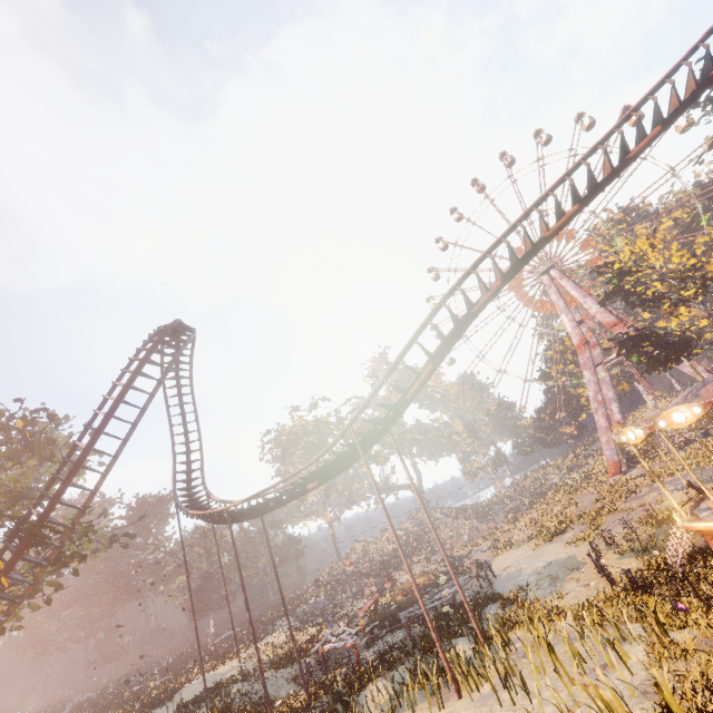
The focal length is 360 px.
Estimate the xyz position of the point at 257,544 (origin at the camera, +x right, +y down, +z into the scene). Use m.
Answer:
(-20.66, 39.33, 74.69)

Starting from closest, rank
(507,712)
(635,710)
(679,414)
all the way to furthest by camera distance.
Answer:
1. (635,710)
2. (507,712)
3. (679,414)

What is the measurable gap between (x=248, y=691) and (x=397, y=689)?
41.4ft

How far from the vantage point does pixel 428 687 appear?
13266mm

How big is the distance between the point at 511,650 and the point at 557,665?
2.09 meters

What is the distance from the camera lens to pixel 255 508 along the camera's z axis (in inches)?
759

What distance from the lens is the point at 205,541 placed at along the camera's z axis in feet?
251

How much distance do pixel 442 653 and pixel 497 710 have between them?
9.34ft

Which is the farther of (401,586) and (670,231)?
(670,231)

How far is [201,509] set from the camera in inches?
973

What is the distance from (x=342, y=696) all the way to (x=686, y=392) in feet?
62.7

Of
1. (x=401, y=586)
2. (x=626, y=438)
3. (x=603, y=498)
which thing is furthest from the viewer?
(x=603, y=498)

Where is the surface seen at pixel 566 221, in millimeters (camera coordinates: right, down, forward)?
(8666, -5586, 14711)

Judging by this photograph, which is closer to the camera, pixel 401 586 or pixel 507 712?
pixel 507 712

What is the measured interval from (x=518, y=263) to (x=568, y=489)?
3925cm

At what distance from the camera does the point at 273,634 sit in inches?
1348

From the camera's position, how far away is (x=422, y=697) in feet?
41.6

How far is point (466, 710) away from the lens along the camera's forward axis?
31.5 ft

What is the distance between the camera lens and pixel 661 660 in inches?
302

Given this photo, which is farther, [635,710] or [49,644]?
[49,644]

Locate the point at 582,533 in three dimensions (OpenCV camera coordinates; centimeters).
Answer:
(1549, 1213, 2448)

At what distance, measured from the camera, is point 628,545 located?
1842 cm

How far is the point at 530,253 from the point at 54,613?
96.5m
